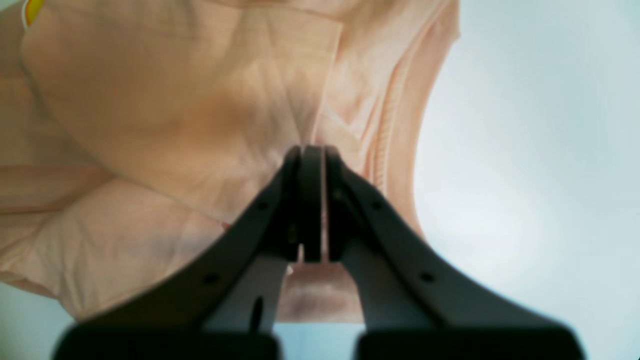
distance from camera to point [551, 76]? Reply in plain English.
Answer: The estimated depth of point [551, 76] from the camera is 0.141 meters.
I need to know if point [623, 164] is closer than 0.083 meters to the camera. (Y/N)
Answer: N
Point [479, 107] — depth? Reply in plain English.
Answer: The range from the camera to point [479, 107] is 0.144 meters.
